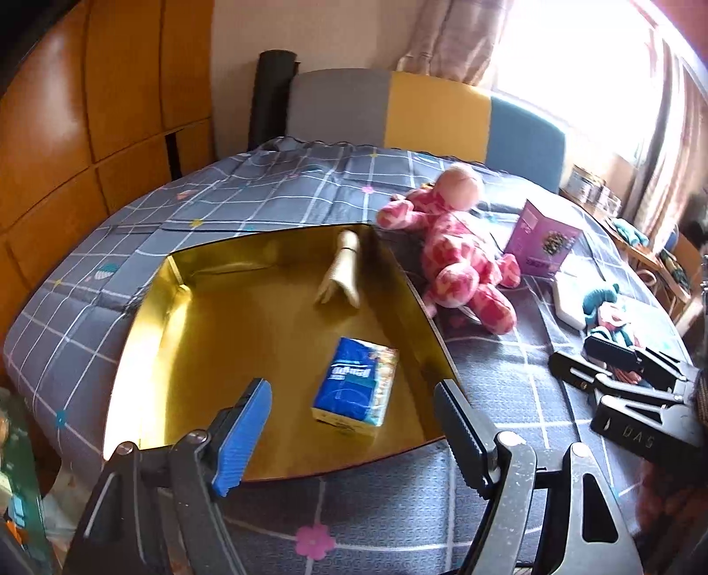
Weighing point (474, 483) against point (410, 325) for camera distance, the nearer is point (474, 483).
Of point (182, 426) and point (198, 449), the one with the larger depth is point (182, 426).
Point (345, 511) lies at roughly 15.6 centimeters from the camera.
Taking depth into account, point (496, 390) and point (198, 449) are 25.5 centimeters apart.
Looking through the camera, point (496, 390) is about 23.2 centimeters away.
